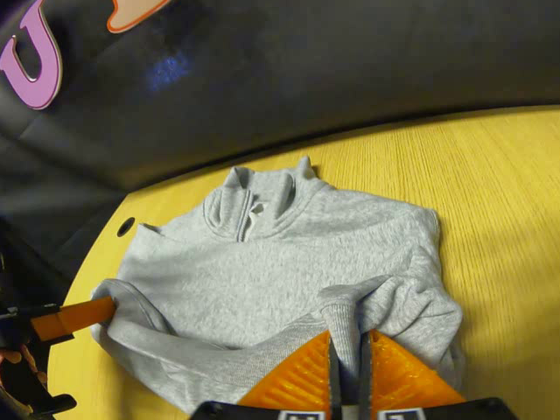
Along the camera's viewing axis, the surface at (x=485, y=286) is 154 mm out.
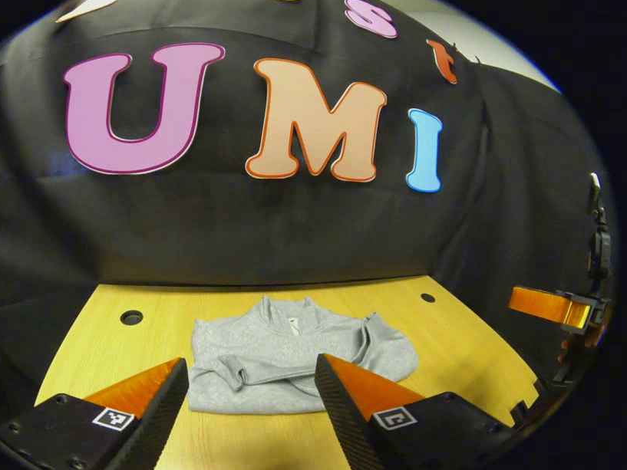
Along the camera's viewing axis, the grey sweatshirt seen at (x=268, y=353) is 379 mm out.
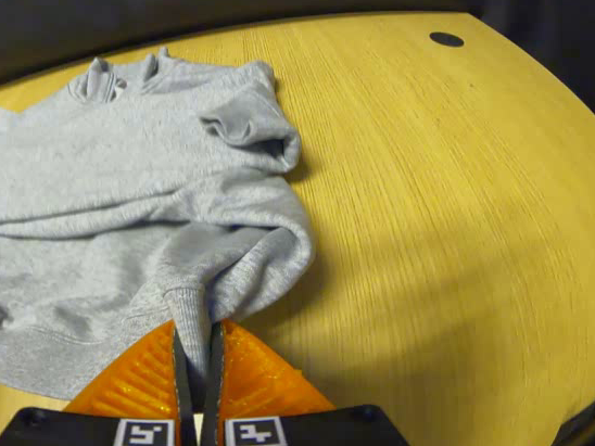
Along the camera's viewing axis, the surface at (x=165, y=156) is 269 mm out.
